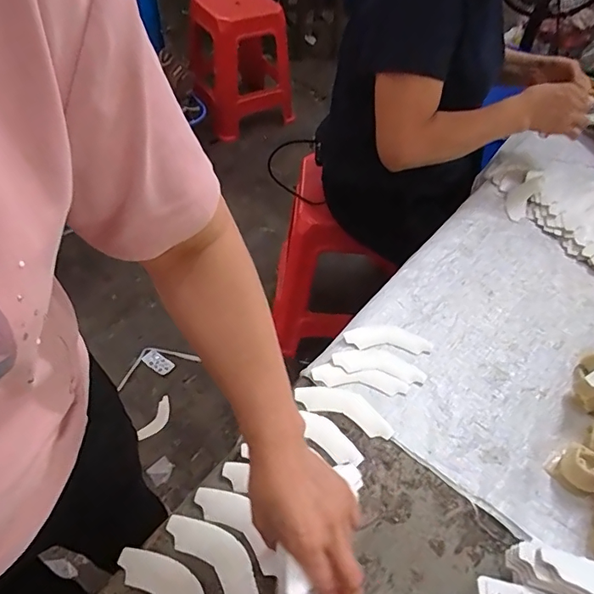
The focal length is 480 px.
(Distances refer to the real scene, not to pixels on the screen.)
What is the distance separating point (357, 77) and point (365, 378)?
1.552 feet

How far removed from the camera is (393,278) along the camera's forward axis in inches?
27.79

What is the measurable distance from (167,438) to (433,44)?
1044 mm

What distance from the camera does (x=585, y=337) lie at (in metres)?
0.656

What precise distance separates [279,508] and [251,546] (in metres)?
0.114

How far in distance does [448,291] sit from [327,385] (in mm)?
251

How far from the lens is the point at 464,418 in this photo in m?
0.557

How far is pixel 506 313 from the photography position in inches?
26.71

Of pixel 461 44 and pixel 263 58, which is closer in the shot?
pixel 461 44

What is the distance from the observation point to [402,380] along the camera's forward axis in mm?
586

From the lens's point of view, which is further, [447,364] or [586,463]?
[447,364]

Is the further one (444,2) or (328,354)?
(444,2)

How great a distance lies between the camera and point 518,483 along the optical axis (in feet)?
1.688

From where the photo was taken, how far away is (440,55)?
70.4cm

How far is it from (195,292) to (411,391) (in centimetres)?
34.1

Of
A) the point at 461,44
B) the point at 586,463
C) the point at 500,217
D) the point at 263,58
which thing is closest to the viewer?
the point at 586,463

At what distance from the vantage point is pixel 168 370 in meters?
1.349

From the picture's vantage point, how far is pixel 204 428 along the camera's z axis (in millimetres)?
1250

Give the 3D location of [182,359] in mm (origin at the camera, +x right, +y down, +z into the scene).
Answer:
(-328, 178, 1358)

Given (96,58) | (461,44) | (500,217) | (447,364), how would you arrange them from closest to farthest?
(96,58) → (447,364) → (461,44) → (500,217)

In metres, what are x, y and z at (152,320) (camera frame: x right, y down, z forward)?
(-0.434, 0.070, 1.430)

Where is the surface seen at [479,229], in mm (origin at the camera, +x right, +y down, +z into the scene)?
(306, -113, 796)

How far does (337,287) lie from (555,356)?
1.113 m
